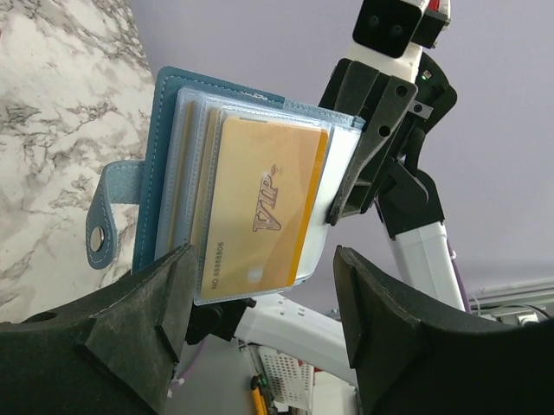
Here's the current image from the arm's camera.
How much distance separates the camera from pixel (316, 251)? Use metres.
Around 0.20 metres.
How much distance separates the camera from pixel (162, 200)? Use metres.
Around 0.16 metres.
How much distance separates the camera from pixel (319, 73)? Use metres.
Around 0.62 metres.
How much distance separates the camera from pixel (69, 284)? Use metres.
Around 0.34 metres.
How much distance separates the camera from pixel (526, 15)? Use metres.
Around 0.53 metres.
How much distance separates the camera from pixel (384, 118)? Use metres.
Around 0.23 metres.
